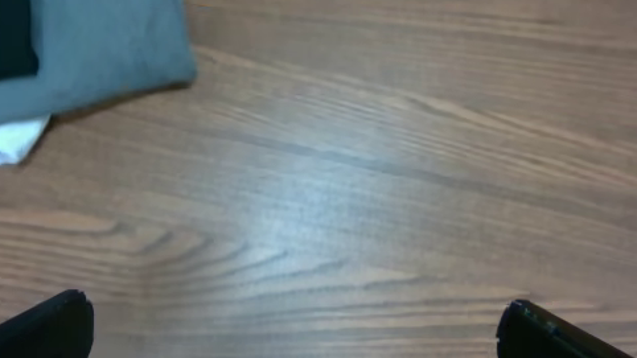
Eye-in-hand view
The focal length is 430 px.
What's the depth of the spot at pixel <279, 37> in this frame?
15.2 inches.
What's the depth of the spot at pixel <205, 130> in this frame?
14.0 inches.
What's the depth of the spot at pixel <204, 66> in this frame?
14.4 inches.
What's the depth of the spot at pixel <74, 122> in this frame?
13.1 inches.
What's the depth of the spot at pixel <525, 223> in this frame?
15.9 inches.
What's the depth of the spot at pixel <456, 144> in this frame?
15.9 inches.
